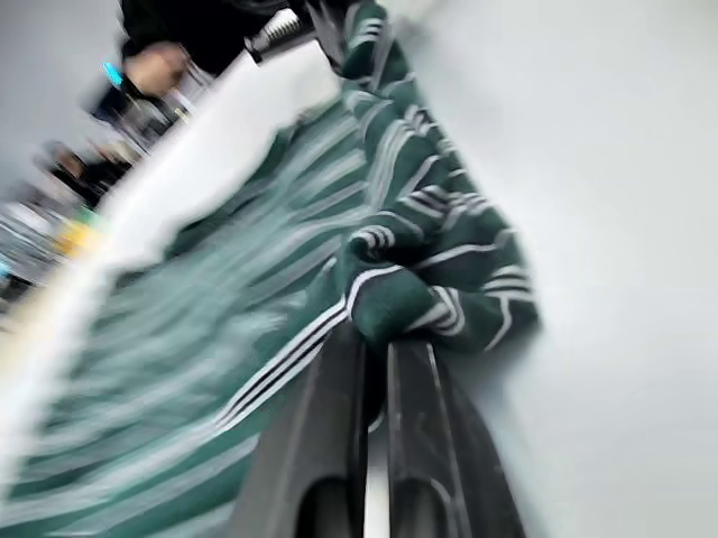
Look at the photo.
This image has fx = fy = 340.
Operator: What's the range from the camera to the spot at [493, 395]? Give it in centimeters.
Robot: 8.8 centimeters
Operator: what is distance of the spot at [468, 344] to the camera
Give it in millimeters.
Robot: 86 millimeters
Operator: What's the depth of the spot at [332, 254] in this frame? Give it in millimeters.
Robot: 156 millimeters
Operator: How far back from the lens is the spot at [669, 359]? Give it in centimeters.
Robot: 7.5 centimeters
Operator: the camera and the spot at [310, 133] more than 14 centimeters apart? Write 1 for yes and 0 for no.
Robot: 1
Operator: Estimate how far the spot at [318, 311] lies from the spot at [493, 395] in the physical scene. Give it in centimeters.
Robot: 7.2 centimeters
